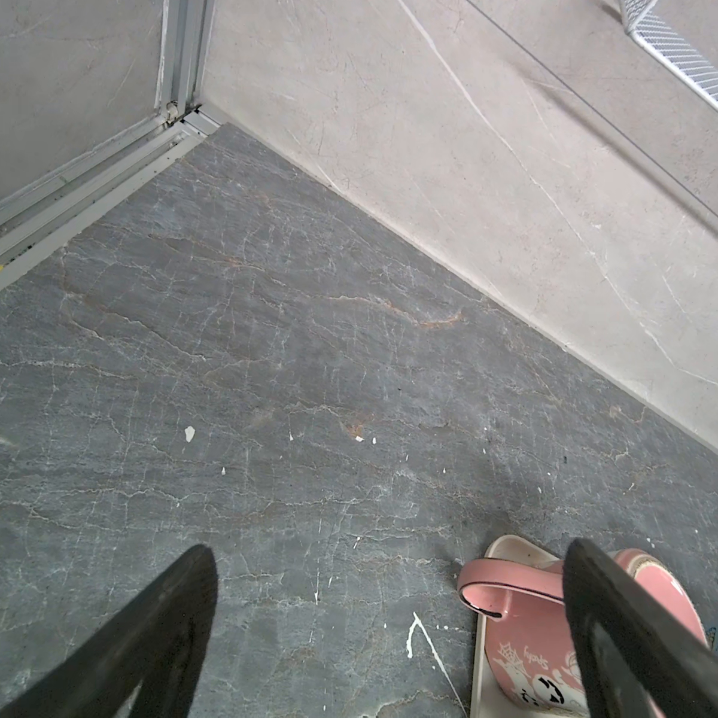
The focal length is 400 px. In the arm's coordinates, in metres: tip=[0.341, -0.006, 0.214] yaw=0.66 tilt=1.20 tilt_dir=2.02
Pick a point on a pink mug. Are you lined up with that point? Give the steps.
Pink mug: at (546, 669)
Spot straight below the gripper: (226, 646)
Offset right in the picture ≈ 0.191 m
Offset up in the picture ≈ -0.010 m
Picture right, in the arm's axes = (cos(yaw), sin(yaw)) = (cos(0.66), sin(0.66)) = (0.790, 0.613)
Picture up, in the arm's axes = (-sin(yaw), cos(yaw)) = (-0.613, 0.790)
Move = offset right × picture right + offset up × picture up = 0.191 × (0.790, 0.613) + (-0.010) × (-0.613, 0.790) = (0.157, 0.109) m
Target = tip + move = (0.341, -0.006) + (0.157, 0.109) = (0.498, 0.103) m
Length of the move = √(0.157² + 0.109²) = 0.191 m
Lined up (within 0.02 m)? 0.191 ≥ 0.02, so no
